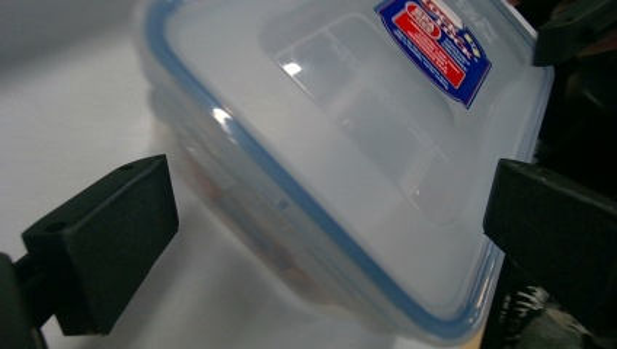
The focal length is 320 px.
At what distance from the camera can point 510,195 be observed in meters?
0.083

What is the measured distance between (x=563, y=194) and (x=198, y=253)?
0.379ft

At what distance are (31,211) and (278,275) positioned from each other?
90 mm

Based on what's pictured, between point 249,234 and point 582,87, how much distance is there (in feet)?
1.275

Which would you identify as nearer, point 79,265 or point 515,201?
point 79,265

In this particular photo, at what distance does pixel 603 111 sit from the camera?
0.333 m

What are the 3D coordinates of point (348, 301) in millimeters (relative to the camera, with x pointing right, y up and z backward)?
(18, -57, -139)

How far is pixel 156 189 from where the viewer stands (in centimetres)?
8.0

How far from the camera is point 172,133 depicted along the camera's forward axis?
5.38 inches

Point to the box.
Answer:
[349,146]

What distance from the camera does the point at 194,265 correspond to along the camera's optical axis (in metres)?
0.120

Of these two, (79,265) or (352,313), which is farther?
(352,313)

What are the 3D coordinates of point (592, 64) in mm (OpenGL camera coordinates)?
(310, 118, -339)

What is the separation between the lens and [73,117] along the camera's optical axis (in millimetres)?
121

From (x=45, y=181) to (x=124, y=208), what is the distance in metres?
0.067

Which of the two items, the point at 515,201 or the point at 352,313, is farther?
the point at 352,313

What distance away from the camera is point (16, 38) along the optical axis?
0.402 feet

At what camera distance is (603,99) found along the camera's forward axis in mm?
332
